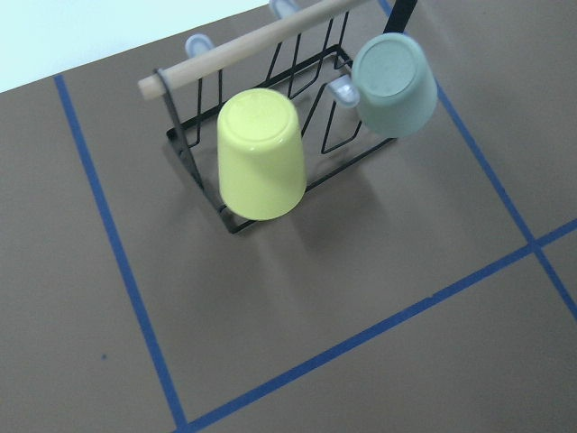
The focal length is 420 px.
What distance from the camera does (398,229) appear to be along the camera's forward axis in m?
0.455

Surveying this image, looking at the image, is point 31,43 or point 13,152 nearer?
point 13,152

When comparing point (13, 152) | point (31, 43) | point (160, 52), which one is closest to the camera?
point (13, 152)

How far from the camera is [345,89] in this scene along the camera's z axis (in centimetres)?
32.3

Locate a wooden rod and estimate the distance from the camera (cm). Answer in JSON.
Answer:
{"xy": [261, 40], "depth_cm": 30.3}

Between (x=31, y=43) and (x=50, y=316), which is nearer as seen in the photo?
(x=50, y=316)

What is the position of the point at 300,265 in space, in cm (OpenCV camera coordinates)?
(1.3, 4.9, 43.5)

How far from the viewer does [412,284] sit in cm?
43.8

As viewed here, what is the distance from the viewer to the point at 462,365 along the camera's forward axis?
1.374 feet

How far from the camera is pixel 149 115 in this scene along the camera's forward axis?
1.522ft

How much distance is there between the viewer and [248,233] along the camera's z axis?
440 millimetres

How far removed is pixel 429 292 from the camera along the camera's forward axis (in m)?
0.437

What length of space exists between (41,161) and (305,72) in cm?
30.9

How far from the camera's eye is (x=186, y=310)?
41.3 centimetres

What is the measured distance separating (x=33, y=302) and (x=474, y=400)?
440 millimetres

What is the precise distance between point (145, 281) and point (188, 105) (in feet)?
0.667

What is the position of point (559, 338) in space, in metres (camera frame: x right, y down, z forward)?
(0.282, 0.125, 0.434)
